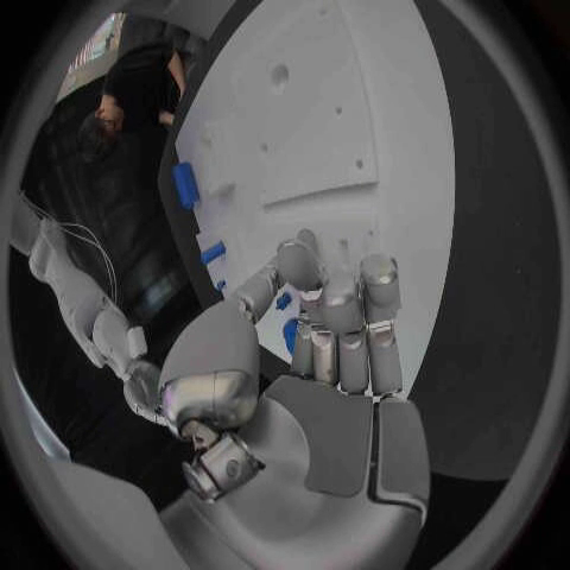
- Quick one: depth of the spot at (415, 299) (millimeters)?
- 102 millimetres
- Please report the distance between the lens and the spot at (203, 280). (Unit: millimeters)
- 452 millimetres
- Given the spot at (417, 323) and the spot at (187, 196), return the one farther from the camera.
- the spot at (187, 196)
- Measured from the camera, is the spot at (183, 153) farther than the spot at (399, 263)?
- yes
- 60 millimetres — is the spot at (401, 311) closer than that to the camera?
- no
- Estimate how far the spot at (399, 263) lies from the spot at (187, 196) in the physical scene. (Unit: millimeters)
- 294 millimetres
